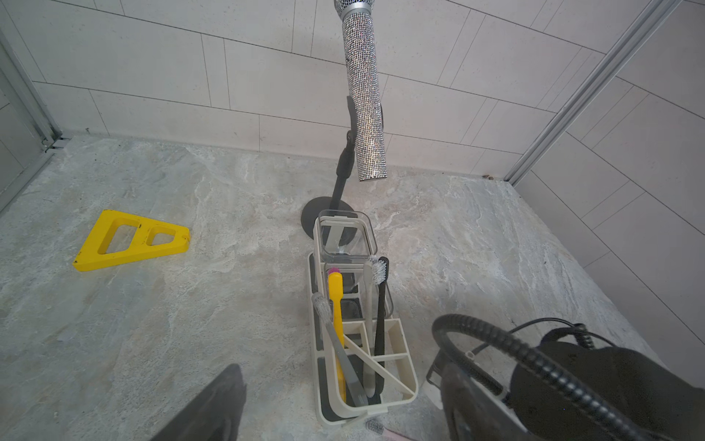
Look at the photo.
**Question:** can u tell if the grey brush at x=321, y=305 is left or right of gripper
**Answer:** left

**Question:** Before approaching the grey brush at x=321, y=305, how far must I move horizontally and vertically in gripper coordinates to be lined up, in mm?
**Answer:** left: 21 millimeters and down: 88 millimeters

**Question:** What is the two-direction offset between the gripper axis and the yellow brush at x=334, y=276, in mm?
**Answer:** left: 9 millimeters and down: 71 millimeters

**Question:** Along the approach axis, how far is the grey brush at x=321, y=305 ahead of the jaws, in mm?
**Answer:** 130 millimeters

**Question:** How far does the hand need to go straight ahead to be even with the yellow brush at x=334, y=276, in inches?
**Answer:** 6.0 inches

